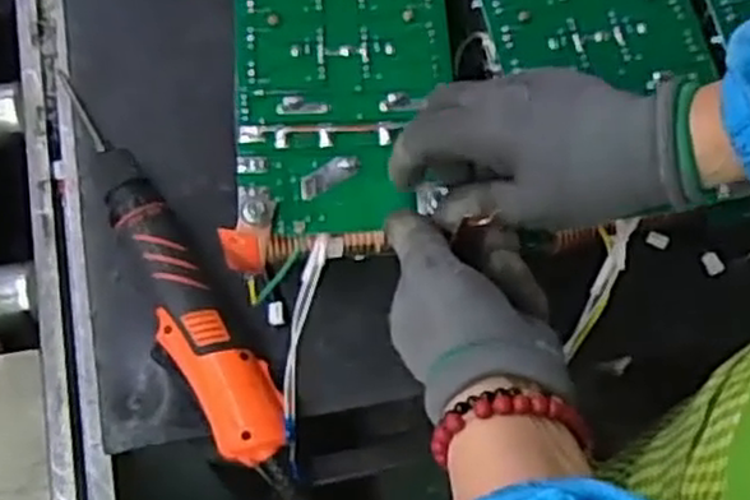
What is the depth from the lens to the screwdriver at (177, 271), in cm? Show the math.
Edge pixels: (58, 69), (282, 450)
Real span across the view ≈ 29.3 cm
Span in the image = sqrt((282 - 58)^2 + (450 - 69)^2) = 442 px
Focal length ≈ 910 px
Distance = focal length * real span / span in the image = 910 * 29.3 / 442 = 60.3 cm
